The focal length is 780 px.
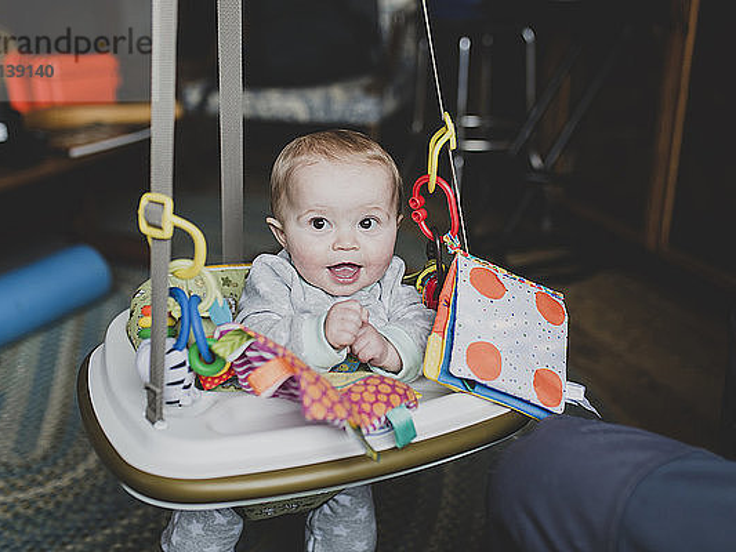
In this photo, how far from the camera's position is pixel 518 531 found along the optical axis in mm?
540

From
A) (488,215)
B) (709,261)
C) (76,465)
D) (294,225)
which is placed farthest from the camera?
(488,215)

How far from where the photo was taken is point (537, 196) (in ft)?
8.02

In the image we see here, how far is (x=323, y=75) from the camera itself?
276 centimetres

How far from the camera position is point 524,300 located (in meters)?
0.89

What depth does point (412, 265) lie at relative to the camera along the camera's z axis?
225 centimetres

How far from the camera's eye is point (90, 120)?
92.0 inches

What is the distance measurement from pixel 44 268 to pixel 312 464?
4.68ft

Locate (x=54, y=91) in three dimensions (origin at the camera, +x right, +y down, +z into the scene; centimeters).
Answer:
(-95, -56, 235)

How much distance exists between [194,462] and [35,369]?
1133mm

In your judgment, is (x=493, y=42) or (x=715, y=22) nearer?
(x=715, y=22)

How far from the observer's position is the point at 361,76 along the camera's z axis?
287 cm

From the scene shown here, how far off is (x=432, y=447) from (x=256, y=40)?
2.29m

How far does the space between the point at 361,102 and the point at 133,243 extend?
34.4 inches

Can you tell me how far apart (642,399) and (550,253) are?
88 centimetres

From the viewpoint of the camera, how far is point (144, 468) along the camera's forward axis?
2.25 feet

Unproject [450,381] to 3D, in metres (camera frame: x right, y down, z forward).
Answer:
(0.08, 0.11, 0.80)

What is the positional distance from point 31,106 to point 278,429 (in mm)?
1952

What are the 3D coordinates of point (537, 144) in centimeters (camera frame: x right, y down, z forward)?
(60, -47, 277)

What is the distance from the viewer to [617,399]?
157 cm

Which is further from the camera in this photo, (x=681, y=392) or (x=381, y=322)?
(x=681, y=392)

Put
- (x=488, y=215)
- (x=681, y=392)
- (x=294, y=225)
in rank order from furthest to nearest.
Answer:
(x=488, y=215), (x=681, y=392), (x=294, y=225)

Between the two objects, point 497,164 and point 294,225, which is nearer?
point 294,225
